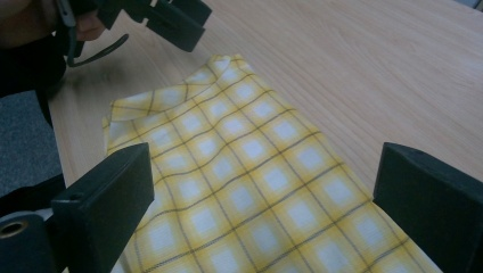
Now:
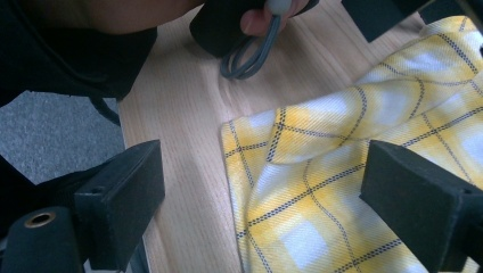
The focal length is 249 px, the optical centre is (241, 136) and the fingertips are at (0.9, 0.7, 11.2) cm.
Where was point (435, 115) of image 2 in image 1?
[198, 98]
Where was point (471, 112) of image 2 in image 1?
[215, 95]
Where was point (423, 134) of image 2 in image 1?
[192, 107]
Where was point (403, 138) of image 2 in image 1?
[183, 109]
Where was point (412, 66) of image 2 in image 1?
[193, 78]
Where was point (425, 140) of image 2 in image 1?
[192, 109]
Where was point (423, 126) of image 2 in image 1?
[192, 103]
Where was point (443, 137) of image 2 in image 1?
[200, 106]
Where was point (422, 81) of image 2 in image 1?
[188, 84]
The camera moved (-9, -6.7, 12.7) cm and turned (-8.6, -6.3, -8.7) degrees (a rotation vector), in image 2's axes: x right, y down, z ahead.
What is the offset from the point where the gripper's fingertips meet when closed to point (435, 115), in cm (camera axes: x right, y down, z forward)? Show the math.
Same point in image 1: (198, 98)
Lens distortion: small
Corrected for the turn = (198, 98) rotated by (8.6, 6.3, 8.7) degrees = (234, 55)
Parallax in x = 234 - 435 = -201 px
Pixels from centre = 234 - 241 = -7 px
Depth = (focal length · move right - pixels from centre · move ahead) / parallax = (249 · (-9) - (-7) · 12.7) / (-201) = (-2241 - (-88.9)) / (-201) = -2152.1 / (-201) = 10.7 cm
Right of the camera ≈ 8.5 cm
Down from the camera ≈ -0.9 cm
Offset = (right, down, depth) - fingertips = (8.5, -0.9, 10.7) - (0.9, 0.7, 11.2) = (7.6, -1.6, -0.5) cm
Is that point where the fingertips would close? no
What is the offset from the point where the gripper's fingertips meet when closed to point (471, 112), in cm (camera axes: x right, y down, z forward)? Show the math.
Same point in image 1: (215, 95)
Lens distortion: small
Corrected for the turn = (215, 95) rotated by (8.6, 6.3, 8.7) degrees = (252, 54)
Parallax in x = 252 - 471 = -219 px
Pixels from centre = 252 - 241 = 11 px
Depth = (focal length · move right - pixels from centre · move ahead) / parallax = (249 · (-9) - 11 · 12.7) / (-219) = (-2241 - 139.7) / (-219) = -2380.7 / (-219) = 10.9 cm
Right of the camera = (x - centre x) · depth / focal length = (471 - 241) · 10.9 / 249 = 10.1 cm
Down from the camera = (y - centre y) · depth / focal length = (112 - 136) · 10.9 / 249 = -1.1 cm
Offset = (right, down, depth) - fingertips = (10.1, -1.1, 10.9) - (0.9, 0.7, 11.2) = (9.2, -1.8, -0.3) cm
Is that point where the fingertips would close? no
